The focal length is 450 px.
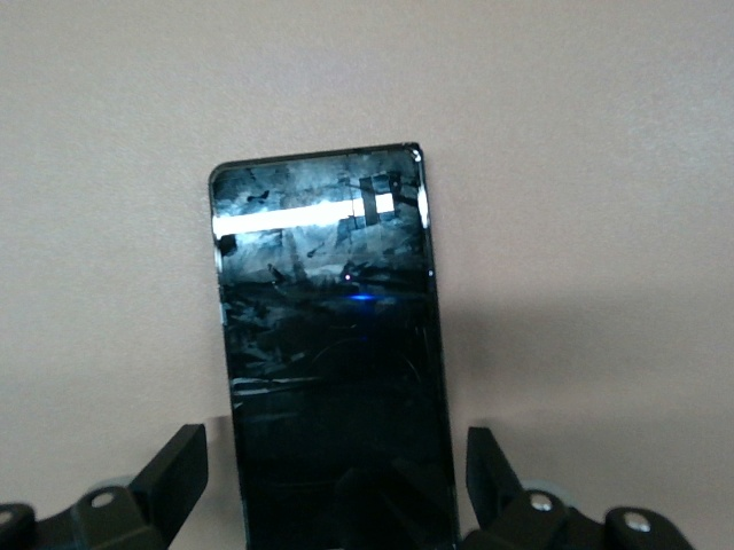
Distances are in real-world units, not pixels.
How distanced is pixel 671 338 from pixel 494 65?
11.6cm

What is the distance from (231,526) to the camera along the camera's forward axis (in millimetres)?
159

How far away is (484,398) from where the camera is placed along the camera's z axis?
158mm

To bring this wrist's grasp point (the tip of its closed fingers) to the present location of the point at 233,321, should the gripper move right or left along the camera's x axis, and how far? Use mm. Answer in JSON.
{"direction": "left", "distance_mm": 34}

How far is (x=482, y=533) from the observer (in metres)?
0.088

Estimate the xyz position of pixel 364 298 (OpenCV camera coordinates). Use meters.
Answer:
(-0.002, 0.007, 0.145)

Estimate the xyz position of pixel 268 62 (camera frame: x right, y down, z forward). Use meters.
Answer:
(-0.035, -0.075, 0.155)

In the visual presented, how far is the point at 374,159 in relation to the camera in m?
0.144

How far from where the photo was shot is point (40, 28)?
0.154 m

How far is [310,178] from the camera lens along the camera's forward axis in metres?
0.144

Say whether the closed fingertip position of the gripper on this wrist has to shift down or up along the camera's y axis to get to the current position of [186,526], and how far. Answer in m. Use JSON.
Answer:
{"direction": "down", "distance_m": 0.031}

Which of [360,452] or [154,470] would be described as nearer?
[154,470]

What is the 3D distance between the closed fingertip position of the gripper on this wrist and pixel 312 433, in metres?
0.022

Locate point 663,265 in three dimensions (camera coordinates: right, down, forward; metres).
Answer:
(0.105, -0.004, 0.157)

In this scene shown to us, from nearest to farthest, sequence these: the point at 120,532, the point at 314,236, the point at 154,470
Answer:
the point at 120,532, the point at 154,470, the point at 314,236

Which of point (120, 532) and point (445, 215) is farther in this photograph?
point (445, 215)

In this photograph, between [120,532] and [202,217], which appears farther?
[202,217]

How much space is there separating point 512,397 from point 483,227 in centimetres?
6.1

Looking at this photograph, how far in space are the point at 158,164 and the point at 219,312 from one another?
0.185 ft

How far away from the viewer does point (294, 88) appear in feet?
0.509

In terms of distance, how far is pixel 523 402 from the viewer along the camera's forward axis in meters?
0.158

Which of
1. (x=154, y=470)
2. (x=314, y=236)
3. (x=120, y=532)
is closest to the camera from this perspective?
(x=120, y=532)

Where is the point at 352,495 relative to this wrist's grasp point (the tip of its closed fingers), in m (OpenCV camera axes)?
(0.005, 0.013, -0.018)

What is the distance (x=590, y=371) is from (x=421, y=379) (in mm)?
63

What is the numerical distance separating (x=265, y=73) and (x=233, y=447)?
0.436 ft

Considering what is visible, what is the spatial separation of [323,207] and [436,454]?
0.291 ft

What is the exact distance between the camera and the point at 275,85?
0.508 ft
